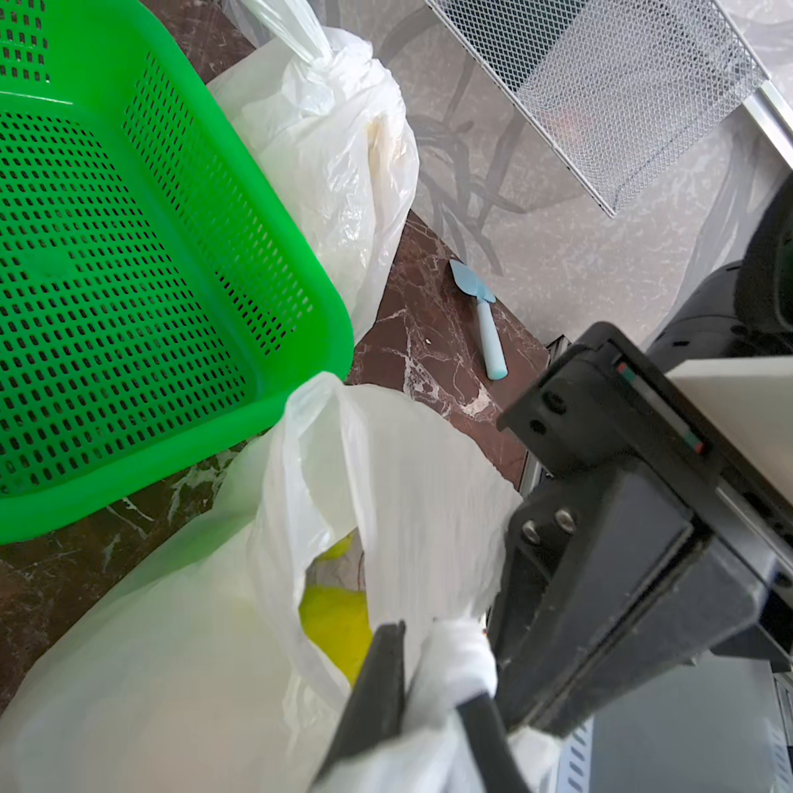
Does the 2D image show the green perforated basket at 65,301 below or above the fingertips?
In the 2D image, the green perforated basket at 65,301 is above the fingertips.

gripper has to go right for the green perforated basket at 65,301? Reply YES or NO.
NO.

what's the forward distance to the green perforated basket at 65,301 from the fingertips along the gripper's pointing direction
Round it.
The approach depth from the fingertips to the green perforated basket at 65,301 is about 0.25 m.

